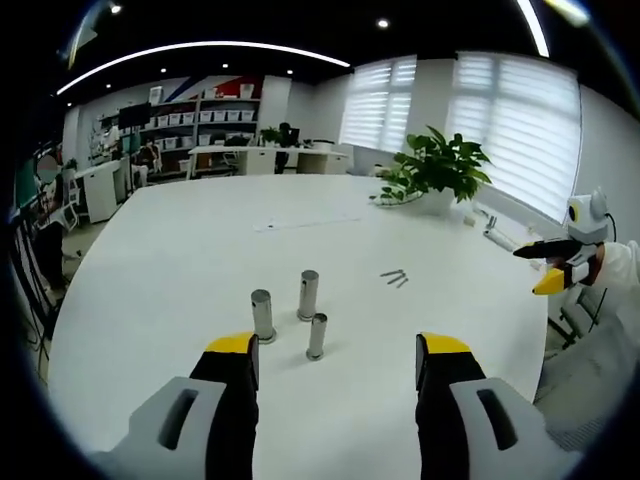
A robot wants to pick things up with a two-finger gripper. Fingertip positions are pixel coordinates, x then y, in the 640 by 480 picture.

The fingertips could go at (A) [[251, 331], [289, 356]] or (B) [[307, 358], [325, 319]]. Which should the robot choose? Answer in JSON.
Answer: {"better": "B", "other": "misses"}

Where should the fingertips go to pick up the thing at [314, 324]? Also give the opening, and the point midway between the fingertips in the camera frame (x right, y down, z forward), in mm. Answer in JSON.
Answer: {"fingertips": [[299, 325], [338, 345]], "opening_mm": 45, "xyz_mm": [-14, 90, 194]}

